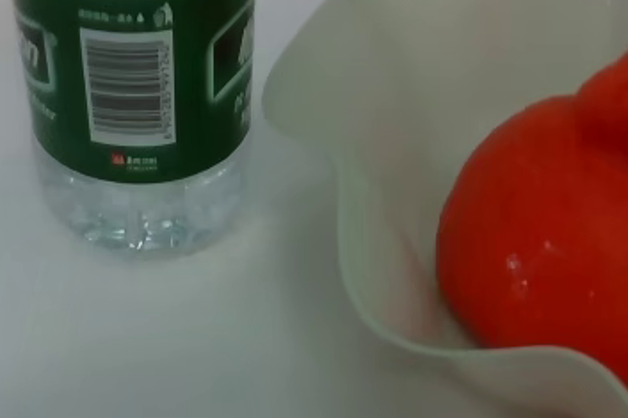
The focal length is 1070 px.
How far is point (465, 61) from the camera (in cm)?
31.4
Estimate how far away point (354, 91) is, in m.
0.277
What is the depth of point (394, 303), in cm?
23.5
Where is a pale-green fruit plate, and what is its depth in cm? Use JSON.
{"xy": [381, 301], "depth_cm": 22.8}
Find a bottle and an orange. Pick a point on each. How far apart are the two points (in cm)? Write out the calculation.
Bottle: at (132, 54), depth ≈ 24.8 cm
Orange: at (612, 248), depth ≈ 23.8 cm
Gap across the image ≈ 11.6 cm
Depth gap = 24.8 − 23.8 = 1.0 cm
Distance = √(gap across the image² + depth gap²) = √(11.6² + 1.0²) = 11.6 cm
